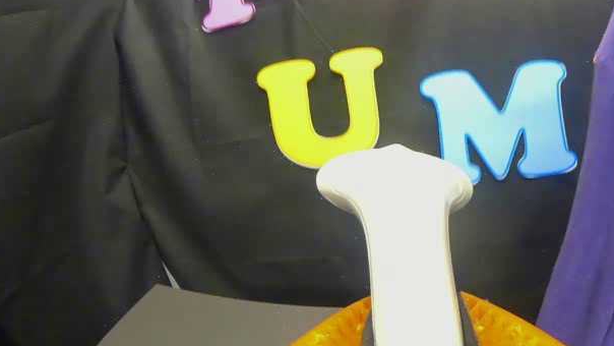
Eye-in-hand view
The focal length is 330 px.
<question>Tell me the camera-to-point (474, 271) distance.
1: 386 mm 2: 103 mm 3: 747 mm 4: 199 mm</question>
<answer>3</answer>
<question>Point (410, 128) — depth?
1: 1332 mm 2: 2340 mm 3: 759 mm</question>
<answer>3</answer>
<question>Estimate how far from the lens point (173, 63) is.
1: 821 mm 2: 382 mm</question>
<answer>1</answer>
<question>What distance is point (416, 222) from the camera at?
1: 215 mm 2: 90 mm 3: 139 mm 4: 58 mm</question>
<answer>3</answer>
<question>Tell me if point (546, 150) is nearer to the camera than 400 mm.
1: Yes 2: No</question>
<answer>2</answer>
